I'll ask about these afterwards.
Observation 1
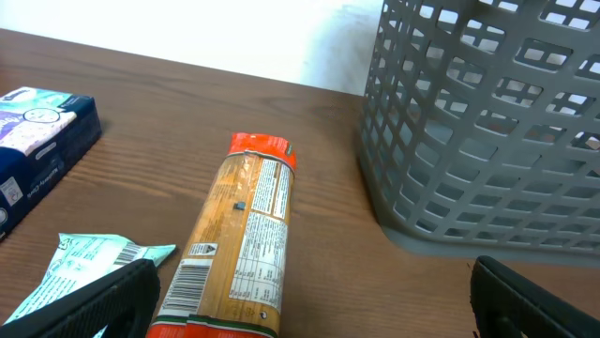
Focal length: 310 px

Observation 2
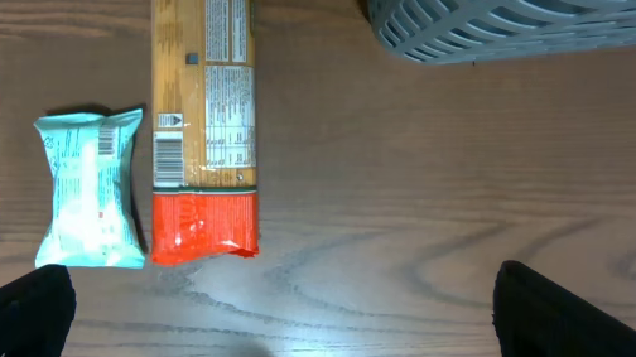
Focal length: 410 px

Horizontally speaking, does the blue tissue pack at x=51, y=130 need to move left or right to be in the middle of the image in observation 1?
right
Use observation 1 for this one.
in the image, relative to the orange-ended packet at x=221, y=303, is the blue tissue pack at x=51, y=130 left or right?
left
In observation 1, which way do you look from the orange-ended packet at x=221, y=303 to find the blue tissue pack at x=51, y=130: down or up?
up
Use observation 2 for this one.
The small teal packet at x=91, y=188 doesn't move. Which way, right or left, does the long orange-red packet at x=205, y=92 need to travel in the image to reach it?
left
